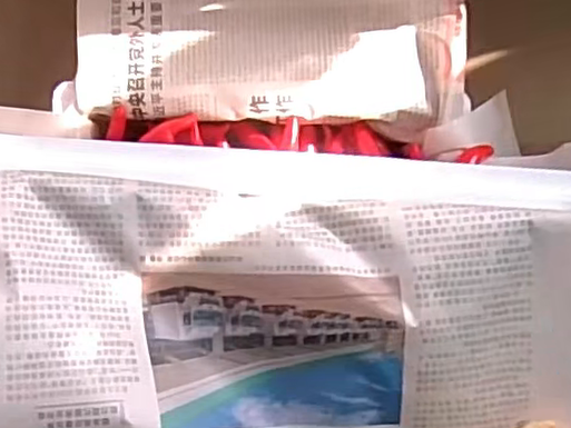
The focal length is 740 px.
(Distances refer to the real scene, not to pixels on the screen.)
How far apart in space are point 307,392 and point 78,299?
0.382ft

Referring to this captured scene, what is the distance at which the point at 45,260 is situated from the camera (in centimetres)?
32.0

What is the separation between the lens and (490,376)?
35.6 cm

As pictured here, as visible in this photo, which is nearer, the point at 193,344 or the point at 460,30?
the point at 193,344

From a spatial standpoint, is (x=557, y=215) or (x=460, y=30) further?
(x=460, y=30)

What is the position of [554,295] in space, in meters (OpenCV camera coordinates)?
(0.123, 0.038, 0.357)

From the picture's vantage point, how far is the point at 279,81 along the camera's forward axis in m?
0.517

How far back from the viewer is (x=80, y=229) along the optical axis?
33.7cm

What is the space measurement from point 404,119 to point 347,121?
0.040 metres

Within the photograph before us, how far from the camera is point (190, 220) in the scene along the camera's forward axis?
1.102 ft

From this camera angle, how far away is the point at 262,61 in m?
0.516

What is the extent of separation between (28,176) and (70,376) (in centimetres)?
9.5

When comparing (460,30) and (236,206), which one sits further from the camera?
(460,30)

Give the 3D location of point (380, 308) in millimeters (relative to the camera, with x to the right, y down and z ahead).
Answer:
(41, 43, 338)

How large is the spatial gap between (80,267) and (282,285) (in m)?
0.093

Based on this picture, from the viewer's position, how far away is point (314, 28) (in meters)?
0.524

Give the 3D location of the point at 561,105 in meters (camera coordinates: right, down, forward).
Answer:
(0.255, -0.102, 0.721)

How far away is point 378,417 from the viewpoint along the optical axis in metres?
0.354

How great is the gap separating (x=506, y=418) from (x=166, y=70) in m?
0.312

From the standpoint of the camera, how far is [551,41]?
27.76 inches

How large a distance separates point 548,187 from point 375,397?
0.136 meters
